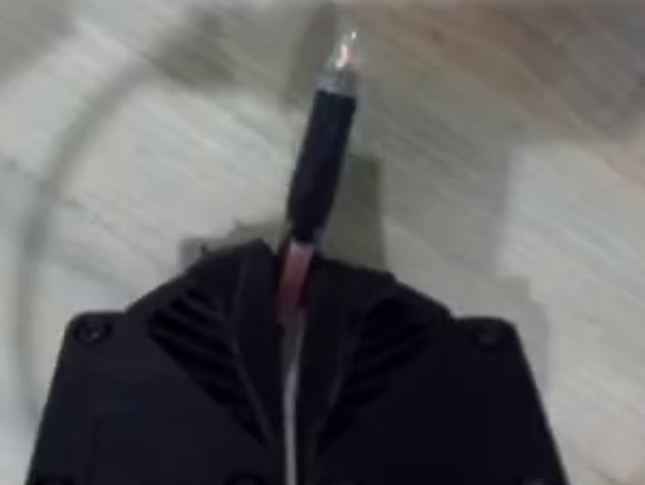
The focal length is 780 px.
Along the viewing direction, how far away is the surface at (191, 207), in mm?
Answer:
Roughly 225 mm from the viewpoint.
Along the viewing direction, how far away is the surface at (541, 136), in mm?
Answer:
Roughly 218 mm from the viewpoint.
Along the viewing direction, how far away is the surface at (448, 84), in mm?
Answer:
Roughly 215 mm from the viewpoint.
Along the viewing direction, how far away is the surface at (378, 41), in mm?
Answer:
Roughly 212 mm from the viewpoint.
Along the viewing direction, how far away is the surface at (58, 267), in mm?
Answer:
Roughly 230 mm from the viewpoint.
Along the viewing direction, how far away is the surface at (245, 170), in mm?
Answer:
Roughly 222 mm from the viewpoint.
